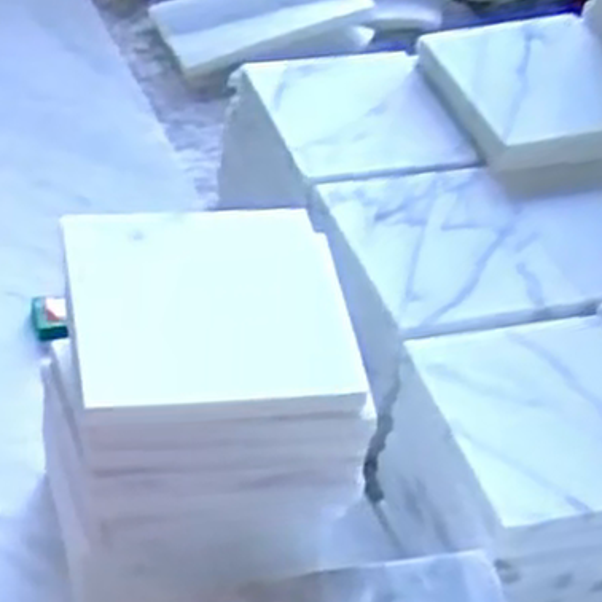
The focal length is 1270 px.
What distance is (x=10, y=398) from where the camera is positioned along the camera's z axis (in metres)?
0.623

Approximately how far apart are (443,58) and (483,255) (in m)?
0.130

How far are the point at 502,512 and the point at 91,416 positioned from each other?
0.566 ft

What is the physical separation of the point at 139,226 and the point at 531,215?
228mm

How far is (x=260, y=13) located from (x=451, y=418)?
0.428m

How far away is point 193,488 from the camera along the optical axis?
461 millimetres

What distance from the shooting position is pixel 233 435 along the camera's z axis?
452 millimetres

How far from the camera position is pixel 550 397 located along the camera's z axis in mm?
551

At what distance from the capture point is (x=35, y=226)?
71.0cm

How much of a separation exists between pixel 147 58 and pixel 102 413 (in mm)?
470

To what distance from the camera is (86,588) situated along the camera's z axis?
0.505 meters

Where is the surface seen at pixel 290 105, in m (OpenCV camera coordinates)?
(-0.006, -0.106, 0.686)

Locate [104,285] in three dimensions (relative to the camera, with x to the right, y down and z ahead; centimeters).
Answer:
(-7.6, -0.6, 48.5)

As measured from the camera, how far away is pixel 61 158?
0.757m

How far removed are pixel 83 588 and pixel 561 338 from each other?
23.7cm

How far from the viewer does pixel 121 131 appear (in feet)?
2.589

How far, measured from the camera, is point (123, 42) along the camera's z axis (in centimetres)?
87.1

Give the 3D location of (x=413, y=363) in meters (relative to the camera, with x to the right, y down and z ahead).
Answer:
(0.049, 0.027, 0.564)
